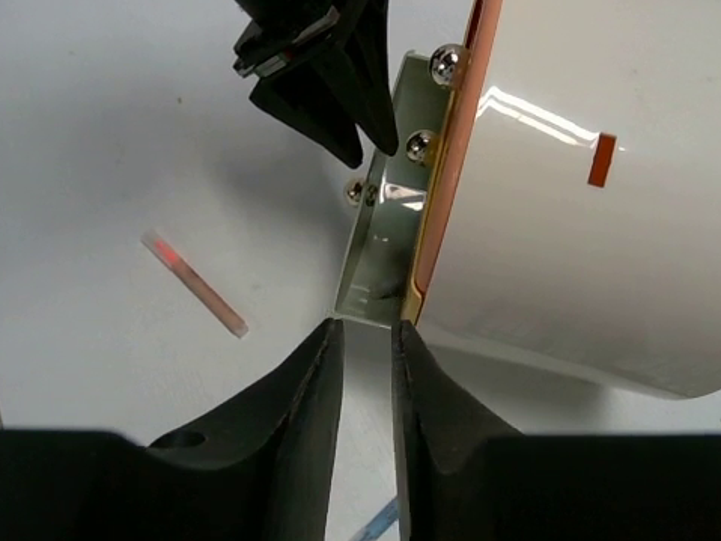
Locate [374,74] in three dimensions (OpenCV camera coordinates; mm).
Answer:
(8, -113, 340)

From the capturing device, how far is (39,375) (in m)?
0.450

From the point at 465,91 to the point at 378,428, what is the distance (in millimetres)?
267

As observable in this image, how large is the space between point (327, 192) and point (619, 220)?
0.301 meters

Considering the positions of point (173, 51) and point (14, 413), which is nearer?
point (14, 413)

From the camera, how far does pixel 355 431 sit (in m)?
0.432

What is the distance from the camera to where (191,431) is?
8.0 cm

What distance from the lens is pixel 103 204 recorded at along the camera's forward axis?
50.6 cm

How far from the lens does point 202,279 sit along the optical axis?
0.479 metres

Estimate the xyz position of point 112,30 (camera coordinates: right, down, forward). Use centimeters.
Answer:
(-24.1, -23.3, 58.1)

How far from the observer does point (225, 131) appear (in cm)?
53.4

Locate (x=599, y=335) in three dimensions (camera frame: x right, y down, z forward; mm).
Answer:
(116, 31, 281)

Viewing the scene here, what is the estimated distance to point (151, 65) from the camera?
56.4 cm

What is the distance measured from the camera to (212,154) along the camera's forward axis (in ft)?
1.724

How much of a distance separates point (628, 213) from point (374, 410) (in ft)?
0.833

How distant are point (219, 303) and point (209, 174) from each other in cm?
12.2

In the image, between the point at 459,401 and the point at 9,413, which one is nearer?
the point at 459,401

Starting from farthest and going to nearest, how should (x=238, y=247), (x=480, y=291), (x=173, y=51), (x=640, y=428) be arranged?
(x=173, y=51), (x=238, y=247), (x=640, y=428), (x=480, y=291)

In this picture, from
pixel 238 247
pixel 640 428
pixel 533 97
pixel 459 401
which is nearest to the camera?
pixel 459 401

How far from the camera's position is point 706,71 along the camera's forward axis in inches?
9.66

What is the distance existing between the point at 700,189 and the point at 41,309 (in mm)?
460

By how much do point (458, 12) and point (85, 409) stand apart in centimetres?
49.4

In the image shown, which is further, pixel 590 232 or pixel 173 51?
pixel 173 51
